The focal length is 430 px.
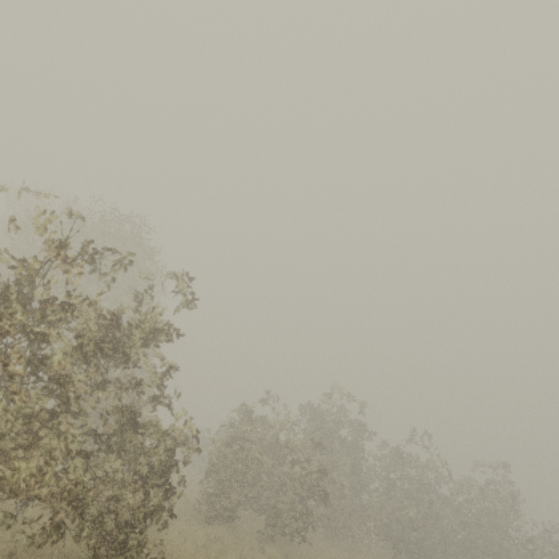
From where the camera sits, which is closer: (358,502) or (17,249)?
(17,249)

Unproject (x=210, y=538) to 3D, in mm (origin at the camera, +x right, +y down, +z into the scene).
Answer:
(-2373, 8912, 13727)

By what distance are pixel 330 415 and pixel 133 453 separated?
14226 millimetres

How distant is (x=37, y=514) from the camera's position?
9.70m

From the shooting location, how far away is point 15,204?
33.2 metres

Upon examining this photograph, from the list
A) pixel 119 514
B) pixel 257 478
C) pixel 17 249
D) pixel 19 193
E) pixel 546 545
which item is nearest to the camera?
pixel 19 193

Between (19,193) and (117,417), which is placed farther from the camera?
(117,417)

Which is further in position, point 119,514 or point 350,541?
point 350,541

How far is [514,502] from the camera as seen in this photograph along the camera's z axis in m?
23.1

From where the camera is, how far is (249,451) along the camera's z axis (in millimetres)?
14929

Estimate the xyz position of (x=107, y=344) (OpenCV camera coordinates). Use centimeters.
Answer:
(-307, 118, 727)

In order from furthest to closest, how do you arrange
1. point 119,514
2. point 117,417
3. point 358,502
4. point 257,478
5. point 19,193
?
point 358,502
point 257,478
point 117,417
point 119,514
point 19,193

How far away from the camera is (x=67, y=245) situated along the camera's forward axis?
5.75m

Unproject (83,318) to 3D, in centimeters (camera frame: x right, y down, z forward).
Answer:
(-306, 64, 637)

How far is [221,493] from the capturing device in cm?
1567

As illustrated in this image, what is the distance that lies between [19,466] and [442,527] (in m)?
23.5

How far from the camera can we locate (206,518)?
14470 millimetres

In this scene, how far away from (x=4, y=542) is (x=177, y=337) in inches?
207

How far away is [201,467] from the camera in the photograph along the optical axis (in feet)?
92.3

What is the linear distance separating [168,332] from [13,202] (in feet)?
104

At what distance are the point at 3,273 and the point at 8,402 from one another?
16.1 metres

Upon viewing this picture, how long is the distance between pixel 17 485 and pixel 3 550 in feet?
7.11

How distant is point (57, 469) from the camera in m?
14.1
